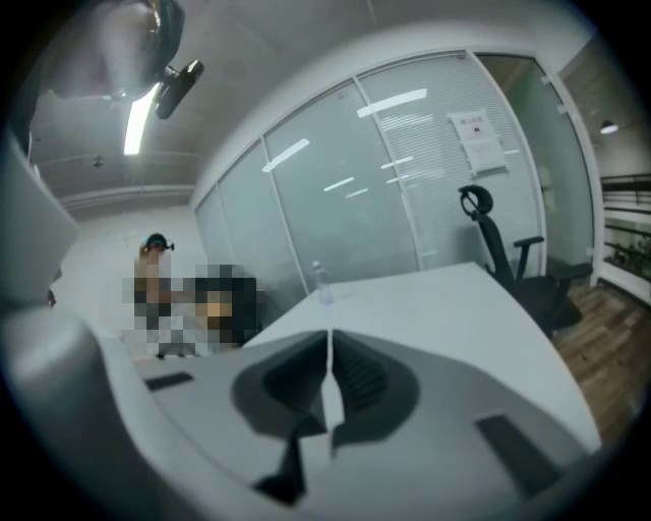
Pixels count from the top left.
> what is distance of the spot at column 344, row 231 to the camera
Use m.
Around 1.25 metres.
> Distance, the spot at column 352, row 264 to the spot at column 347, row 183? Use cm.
Around 66 centimetres, point to point.
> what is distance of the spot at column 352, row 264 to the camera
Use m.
Close to 1.29 metres.
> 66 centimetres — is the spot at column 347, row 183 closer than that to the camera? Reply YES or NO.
NO
